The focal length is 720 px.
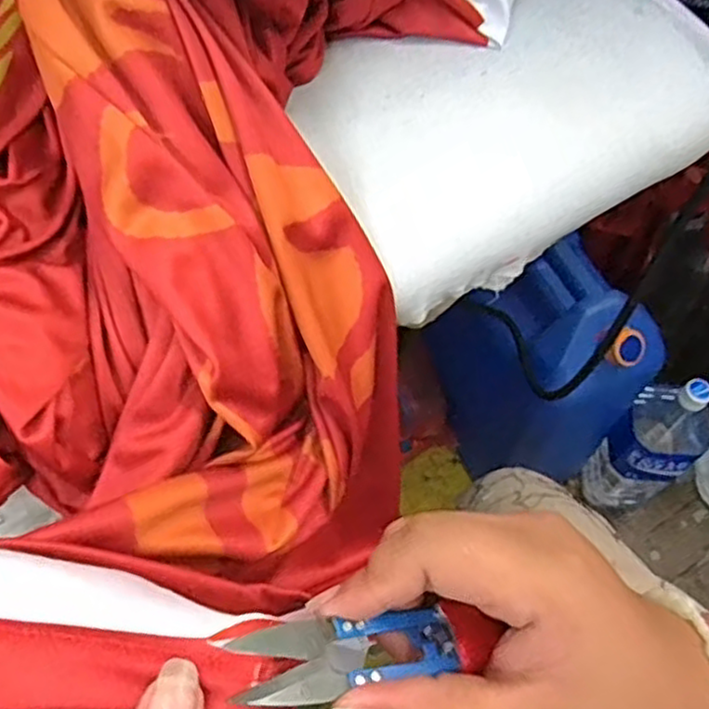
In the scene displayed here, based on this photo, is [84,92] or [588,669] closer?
[588,669]

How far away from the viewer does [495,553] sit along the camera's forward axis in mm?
208

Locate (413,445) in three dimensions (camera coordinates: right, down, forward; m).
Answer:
(0.082, 0.127, 1.002)

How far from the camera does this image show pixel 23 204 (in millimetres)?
317

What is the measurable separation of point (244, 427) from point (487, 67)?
0.254 metres

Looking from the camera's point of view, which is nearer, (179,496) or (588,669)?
(588,669)

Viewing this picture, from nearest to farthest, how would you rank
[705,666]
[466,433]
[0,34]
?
[705,666] < [0,34] < [466,433]

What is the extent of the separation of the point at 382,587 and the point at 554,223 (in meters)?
0.257

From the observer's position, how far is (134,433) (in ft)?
1.001

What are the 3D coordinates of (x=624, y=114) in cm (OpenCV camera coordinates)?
(15.5, -13.7, 41.2)

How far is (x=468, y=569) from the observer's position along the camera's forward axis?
0.207 meters

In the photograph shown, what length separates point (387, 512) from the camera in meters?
0.449

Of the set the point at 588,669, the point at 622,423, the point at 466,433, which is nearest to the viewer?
the point at 588,669

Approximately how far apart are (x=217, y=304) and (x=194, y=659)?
152mm

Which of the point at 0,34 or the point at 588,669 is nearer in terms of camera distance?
the point at 588,669

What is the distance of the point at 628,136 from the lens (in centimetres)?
40.9

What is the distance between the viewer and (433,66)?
41.4 cm

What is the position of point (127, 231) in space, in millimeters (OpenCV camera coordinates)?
(-94, -51, 298)

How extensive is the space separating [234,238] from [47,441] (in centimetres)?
11.1

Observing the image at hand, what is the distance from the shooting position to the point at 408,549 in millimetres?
211

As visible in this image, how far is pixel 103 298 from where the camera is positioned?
314 mm

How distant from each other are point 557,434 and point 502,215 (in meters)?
0.531

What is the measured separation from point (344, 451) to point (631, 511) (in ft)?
2.674
